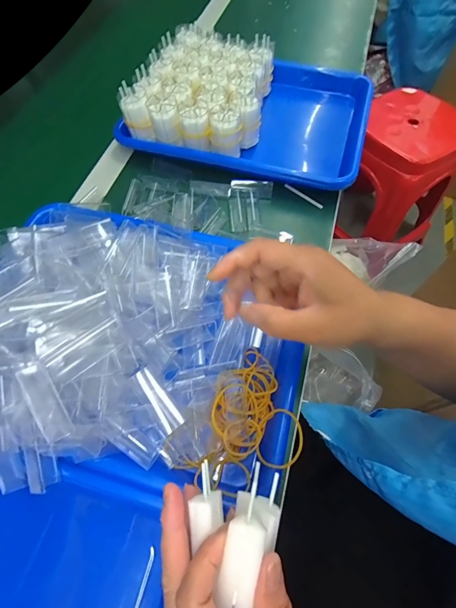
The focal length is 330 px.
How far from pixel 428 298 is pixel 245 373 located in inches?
32.37

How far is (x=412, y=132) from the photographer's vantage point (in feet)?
2.99

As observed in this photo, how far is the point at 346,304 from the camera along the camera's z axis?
0.715 ft

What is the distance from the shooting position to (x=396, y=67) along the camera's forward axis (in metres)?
1.38

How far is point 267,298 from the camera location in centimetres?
25.8

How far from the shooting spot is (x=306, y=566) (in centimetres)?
24.9

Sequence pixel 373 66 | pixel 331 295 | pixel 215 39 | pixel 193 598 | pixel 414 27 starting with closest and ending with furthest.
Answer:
pixel 193 598 → pixel 331 295 → pixel 215 39 → pixel 414 27 → pixel 373 66

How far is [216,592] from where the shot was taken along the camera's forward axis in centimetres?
17.0

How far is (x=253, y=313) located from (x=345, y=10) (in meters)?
1.14

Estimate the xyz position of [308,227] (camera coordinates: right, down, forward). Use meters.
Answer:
(0.105, -0.100, 0.428)

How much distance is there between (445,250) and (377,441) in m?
1.19

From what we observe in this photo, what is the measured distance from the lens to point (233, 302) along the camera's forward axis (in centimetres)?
24.0

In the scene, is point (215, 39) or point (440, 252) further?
point (440, 252)

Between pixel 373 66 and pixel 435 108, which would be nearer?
pixel 435 108

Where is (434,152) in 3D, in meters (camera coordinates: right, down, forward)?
(0.579, -0.423, 0.915)

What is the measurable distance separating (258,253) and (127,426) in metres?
0.17

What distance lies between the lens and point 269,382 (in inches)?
12.18

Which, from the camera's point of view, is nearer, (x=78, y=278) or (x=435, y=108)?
(x=78, y=278)

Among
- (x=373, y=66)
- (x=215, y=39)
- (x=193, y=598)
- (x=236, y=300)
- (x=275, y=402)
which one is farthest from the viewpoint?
(x=373, y=66)

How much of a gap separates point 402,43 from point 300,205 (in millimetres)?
1410

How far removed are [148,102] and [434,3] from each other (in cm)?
142.2

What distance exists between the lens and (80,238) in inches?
12.24

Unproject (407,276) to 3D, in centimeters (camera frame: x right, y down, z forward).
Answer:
(76.0, -11.7, 138.4)
